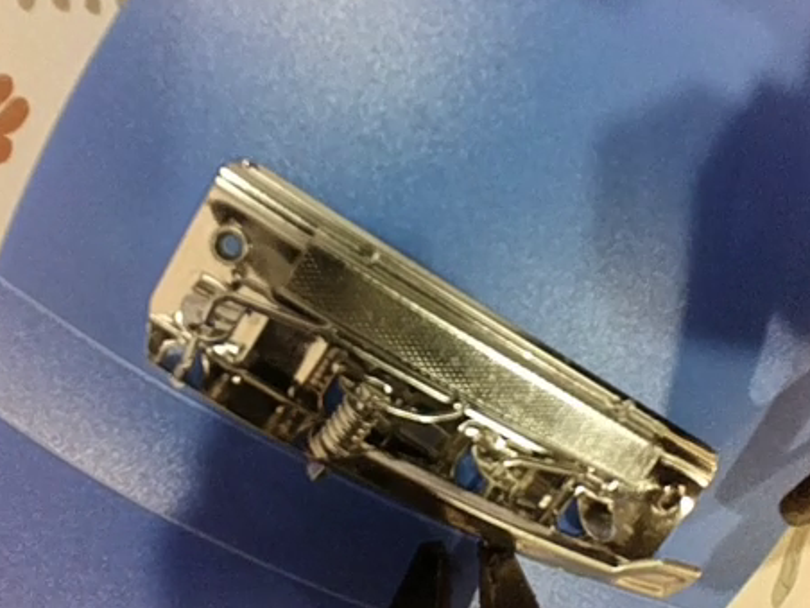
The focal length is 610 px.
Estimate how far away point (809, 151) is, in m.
0.118
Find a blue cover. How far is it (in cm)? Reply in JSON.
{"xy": [504, 31], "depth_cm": 10.3}
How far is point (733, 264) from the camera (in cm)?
11.0
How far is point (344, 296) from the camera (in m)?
0.087
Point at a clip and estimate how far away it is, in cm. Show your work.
Pixel: (432, 381)
Edges: (387, 488), (494, 314)
Size in pixels = √((494 - 387)² + (488 - 314)²) = 204 px
Actual size ≈ 3.1 cm
Distance = focal length × actual size / size in pixels = 610 × 3.1 / 204 = 9.3 cm
